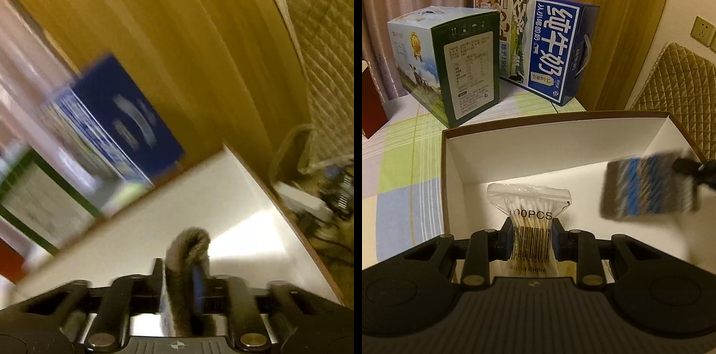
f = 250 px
What's the z-distance of the white box located at (143, 219) from the camera?
=> 26.5 centimeters.
Give the 3D distance separating pixel (186, 126) and pixel (9, 68).
=> 108.6 centimeters.
Which is more close to camera, pixel (186, 126) or pixel (9, 68)?
=> Pixel (186, 126).
Tell me which of pixel (19, 172) and pixel (334, 110) is more distant from the lens.
=> Pixel (334, 110).
Report the depth value at pixel (178, 105).
=> 58.1 centimeters.
